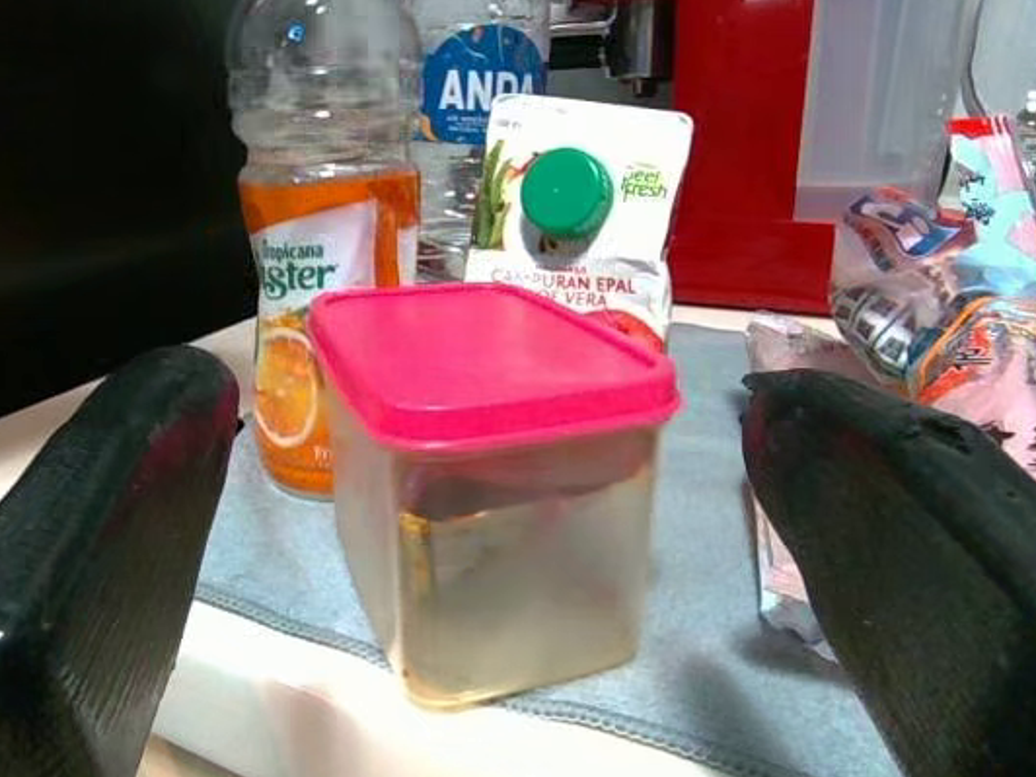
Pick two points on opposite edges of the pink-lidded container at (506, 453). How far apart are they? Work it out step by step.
Physical size ~ 10.5 cm
Edge pixels: (483, 285), (540, 686)
Size in pixels = sqrt((540 - 483)**2 + (686 - 285)**2) = 405 px
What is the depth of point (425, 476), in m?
0.154
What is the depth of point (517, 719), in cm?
16.2
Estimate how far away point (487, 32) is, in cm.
32.1
